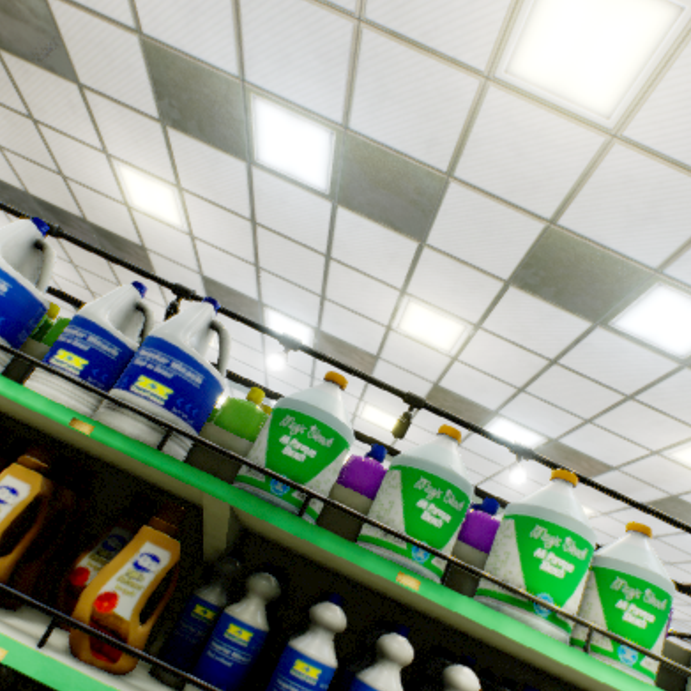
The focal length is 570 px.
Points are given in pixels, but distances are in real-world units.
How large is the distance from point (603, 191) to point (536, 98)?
0.83m

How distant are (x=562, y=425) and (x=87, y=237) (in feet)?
23.7

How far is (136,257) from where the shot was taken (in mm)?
8452

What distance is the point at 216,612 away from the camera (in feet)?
5.72

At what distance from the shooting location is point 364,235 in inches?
222

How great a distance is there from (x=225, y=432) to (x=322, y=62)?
3052 millimetres

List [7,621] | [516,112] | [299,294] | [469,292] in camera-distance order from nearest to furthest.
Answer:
[7,621]
[516,112]
[469,292]
[299,294]

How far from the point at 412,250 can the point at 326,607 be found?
4300 mm

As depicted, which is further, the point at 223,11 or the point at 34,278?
the point at 223,11

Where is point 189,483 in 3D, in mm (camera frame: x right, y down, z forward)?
(-440, 397, 1585)

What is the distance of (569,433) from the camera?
7.16m

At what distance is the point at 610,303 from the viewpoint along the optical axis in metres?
4.88

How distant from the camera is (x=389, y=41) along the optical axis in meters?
3.85

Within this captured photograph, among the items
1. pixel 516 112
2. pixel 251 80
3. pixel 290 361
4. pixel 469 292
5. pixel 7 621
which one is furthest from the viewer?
pixel 290 361

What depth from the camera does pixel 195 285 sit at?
331 inches

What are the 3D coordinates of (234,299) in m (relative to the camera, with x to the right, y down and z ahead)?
(-1.57, -0.61, 8.21)

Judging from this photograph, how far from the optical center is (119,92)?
5513mm

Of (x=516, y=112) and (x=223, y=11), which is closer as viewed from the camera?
(x=516, y=112)

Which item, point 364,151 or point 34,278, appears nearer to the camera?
point 34,278

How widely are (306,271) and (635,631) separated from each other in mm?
5428

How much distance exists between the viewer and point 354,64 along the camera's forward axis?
4112 millimetres

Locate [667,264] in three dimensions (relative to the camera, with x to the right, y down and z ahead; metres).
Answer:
(2.42, -0.59, 4.27)

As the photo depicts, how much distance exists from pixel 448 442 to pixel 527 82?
2.67 metres
